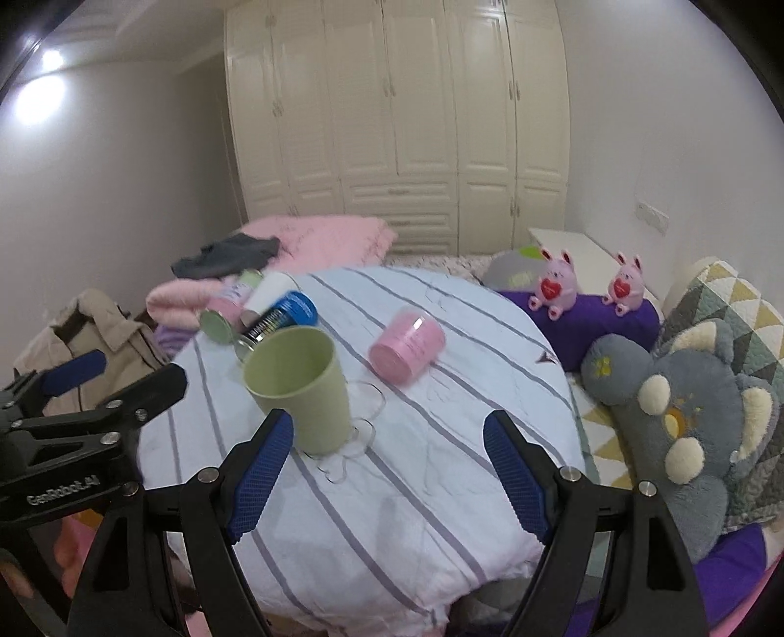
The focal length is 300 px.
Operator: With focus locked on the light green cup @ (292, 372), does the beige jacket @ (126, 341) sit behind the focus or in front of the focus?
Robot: behind the focus
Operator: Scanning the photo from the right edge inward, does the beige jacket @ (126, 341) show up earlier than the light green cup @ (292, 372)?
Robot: no
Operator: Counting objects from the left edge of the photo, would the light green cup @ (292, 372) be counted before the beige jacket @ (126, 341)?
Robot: no
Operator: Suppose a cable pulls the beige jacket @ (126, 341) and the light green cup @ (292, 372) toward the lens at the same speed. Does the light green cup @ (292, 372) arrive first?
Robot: yes
